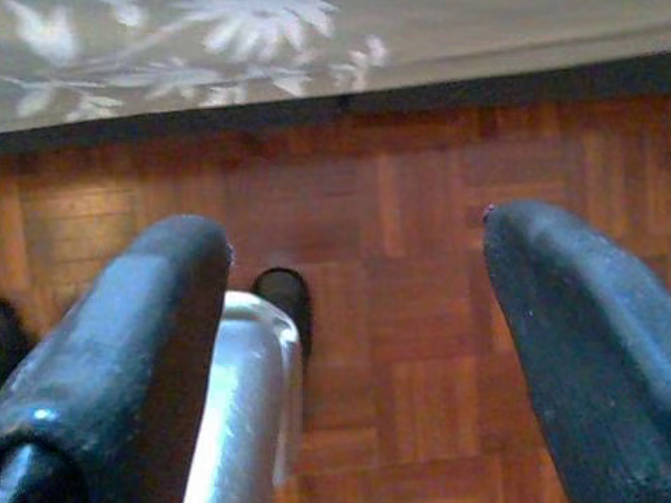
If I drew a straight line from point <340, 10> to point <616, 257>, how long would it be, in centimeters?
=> Roughly 33.2 centimeters
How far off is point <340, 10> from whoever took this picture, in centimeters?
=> Roughly 36.0 centimeters
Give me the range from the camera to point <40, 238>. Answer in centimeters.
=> Roughly 66.6 centimeters
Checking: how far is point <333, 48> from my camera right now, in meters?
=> Roughly 0.410 meters
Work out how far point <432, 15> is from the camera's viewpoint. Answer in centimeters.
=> Roughly 38.0 centimeters
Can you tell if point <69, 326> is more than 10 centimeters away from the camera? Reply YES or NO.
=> NO
